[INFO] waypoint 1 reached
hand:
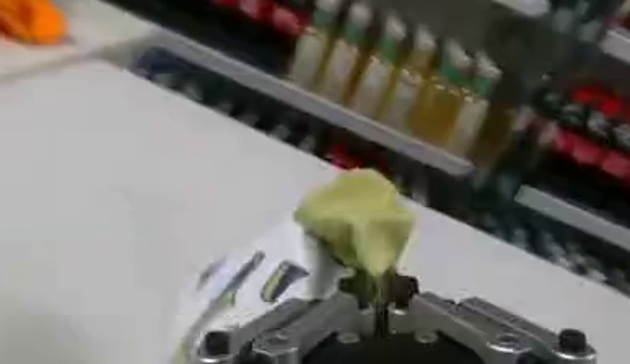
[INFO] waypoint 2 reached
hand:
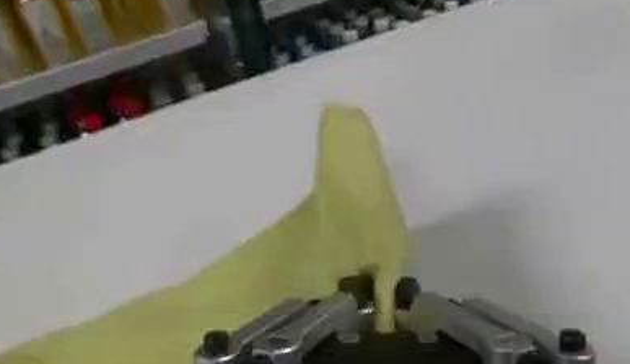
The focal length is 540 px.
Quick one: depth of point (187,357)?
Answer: 28.1 cm
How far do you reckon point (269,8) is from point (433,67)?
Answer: 61.0 cm
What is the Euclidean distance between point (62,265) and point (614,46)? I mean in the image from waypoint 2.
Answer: 50.2 cm
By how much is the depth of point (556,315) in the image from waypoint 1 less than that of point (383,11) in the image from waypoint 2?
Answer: 76.3 cm
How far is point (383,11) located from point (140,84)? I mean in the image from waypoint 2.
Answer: 59.6 cm
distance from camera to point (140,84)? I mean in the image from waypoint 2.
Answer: 115.7 cm
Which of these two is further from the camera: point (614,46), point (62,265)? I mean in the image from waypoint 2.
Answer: point (614,46)
